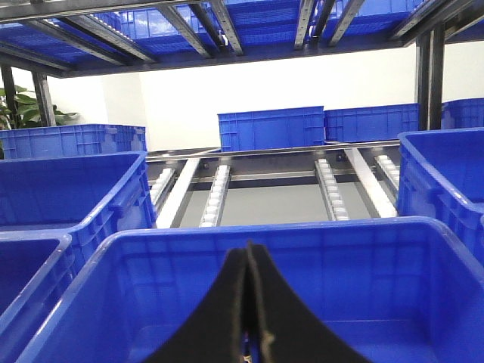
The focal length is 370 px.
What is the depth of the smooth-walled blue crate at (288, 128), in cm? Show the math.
True span ≈ 39.0 cm
Edges: (220, 133), (322, 125)
Span in the image = √((322 − 220)² + (133 − 125)²) = 102 px
Depth = focal length × true span / span in the image = 370 × 39.0 / 102 = 141.5 cm
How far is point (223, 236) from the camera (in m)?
0.474
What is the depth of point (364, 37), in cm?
176.7
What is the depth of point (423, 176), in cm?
59.5
